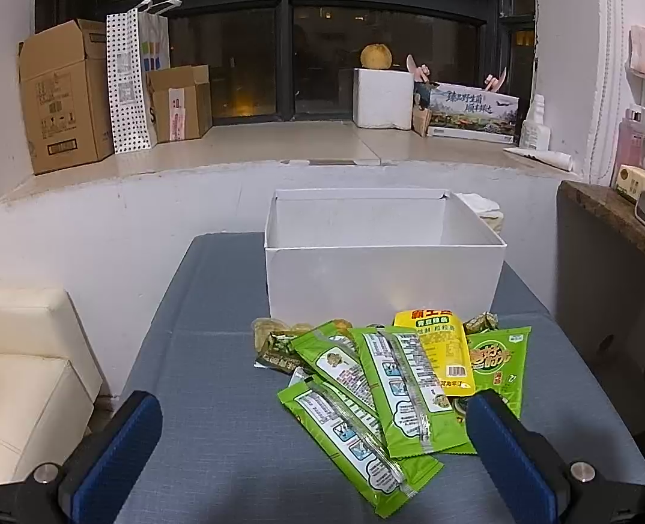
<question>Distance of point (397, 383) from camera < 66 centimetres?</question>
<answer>Yep</answer>
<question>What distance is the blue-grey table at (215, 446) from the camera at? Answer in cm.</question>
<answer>30.7 centimetres</answer>
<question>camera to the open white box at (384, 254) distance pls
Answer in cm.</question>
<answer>40.4 centimetres</answer>
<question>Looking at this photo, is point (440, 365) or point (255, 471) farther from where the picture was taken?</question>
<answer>Point (440, 365)</answer>
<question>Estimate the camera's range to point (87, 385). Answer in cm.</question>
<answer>81.8 centimetres</answer>
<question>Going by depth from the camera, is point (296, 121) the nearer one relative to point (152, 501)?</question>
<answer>Nope</answer>
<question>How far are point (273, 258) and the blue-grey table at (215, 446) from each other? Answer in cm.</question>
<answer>20.5 centimetres</answer>
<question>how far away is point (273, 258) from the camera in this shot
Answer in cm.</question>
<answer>40.0 centimetres</answer>
